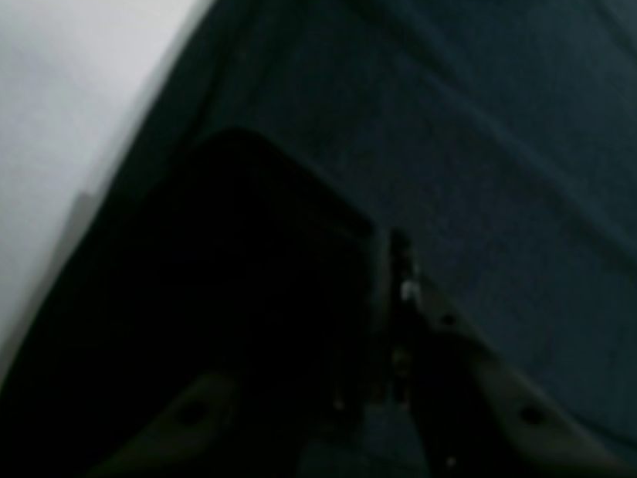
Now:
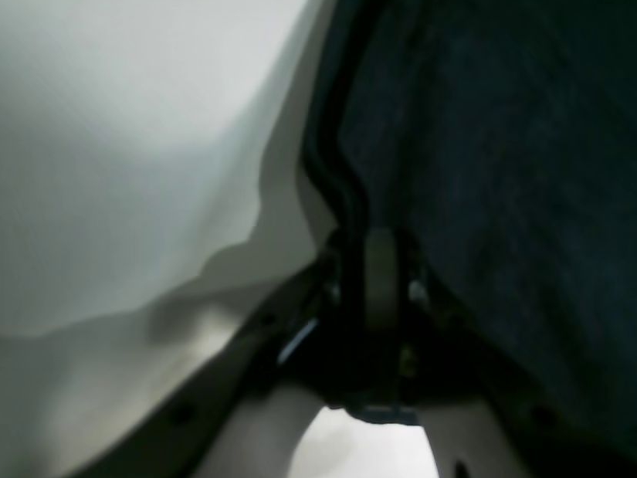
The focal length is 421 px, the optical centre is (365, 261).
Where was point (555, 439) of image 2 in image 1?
on the gripper
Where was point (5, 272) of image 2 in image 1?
out of view
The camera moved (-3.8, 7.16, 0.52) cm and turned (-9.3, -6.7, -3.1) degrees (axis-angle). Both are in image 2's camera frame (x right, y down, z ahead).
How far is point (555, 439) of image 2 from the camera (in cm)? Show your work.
Same point in image 1: it moves with the camera, so can't triangulate
Estimated depth ~ 5.8 cm
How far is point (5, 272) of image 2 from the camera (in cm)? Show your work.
Same point in image 1: out of view, so can't triangulate
Estimated depth ~ 9.4 cm
